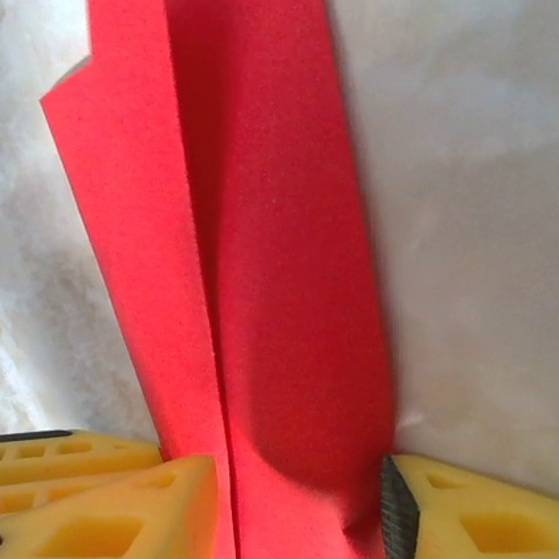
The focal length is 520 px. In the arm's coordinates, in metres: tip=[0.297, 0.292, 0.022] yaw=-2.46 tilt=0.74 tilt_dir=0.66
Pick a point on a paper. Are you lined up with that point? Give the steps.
Paper: at (260, 224)
Going straight down, the gripper lands at: (328, 458)
Offset right in the picture ≈ -0.017 m
Offset up in the picture ≈ 0.043 m
Picture right, in the arm's axes = (cos(yaw), sin(yaw)) = (cos(-2.46), sin(-2.46)) = (-0.777, -0.630)
Picture up, in the arm's axes = (-sin(yaw), cos(yaw)) = (0.630, -0.777)
Move = offset right × picture right + offset up × picture up = -0.017 × (-0.777, -0.630) + 0.043 × (0.630, -0.777) = (0.040, -0.023) m
New position = tip + move = (0.297, 0.292) + (0.040, -0.023) = (0.337, 0.269) m
Distance to move = √(0.040² + (-0.023)²) = 0.046 m
Lined up (within 0.02 m)? 0.046 ≥ 0.02, so no
